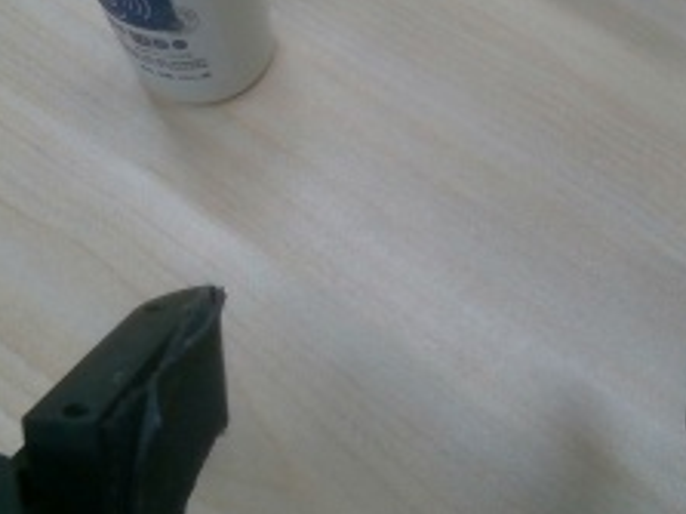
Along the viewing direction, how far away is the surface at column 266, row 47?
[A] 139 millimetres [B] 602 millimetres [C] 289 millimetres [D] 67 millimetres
A
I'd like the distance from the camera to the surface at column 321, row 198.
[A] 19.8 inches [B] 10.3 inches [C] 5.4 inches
C
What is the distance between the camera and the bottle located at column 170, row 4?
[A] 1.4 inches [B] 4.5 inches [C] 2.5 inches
B
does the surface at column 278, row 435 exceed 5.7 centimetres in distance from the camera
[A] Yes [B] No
A
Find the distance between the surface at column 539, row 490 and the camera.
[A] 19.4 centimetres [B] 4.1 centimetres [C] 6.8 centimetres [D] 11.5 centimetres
D
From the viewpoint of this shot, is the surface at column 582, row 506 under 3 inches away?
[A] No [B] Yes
A
